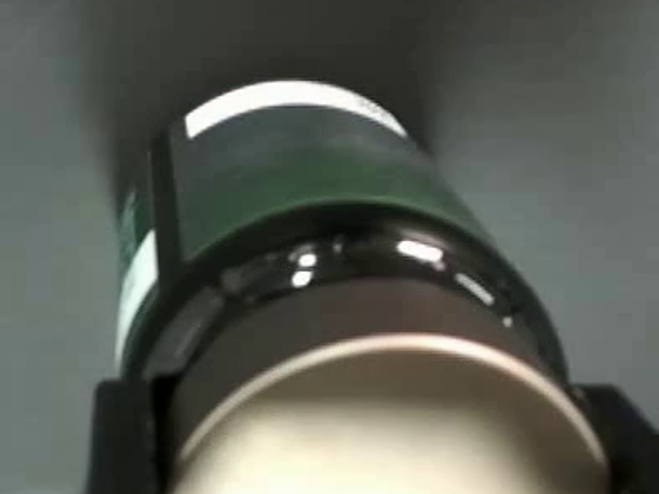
Which of point [449, 469] and point [467, 159] is the camera farther from?
=> Point [467, 159] is the farther one.
camera to point [327, 407] distance pls
Use centimetres.
=> The camera is 14.4 centimetres from point [327, 407].
How far away does point [437, 358] sit from the point where this was shot? Use centimetres.
=> Estimated at 14.4 centimetres.
How far off is point [422, 397] from whoever took this picture? Use centimetres.
=> It's roughly 14.6 centimetres from the lens.
What's the range from the camera to point [260, 203]? Use centimetres.
=> 18.1 centimetres or so.
How far is it from point [449, 469] over to point [327, 407]? Use centimetres.
=> About 1.7 centimetres.
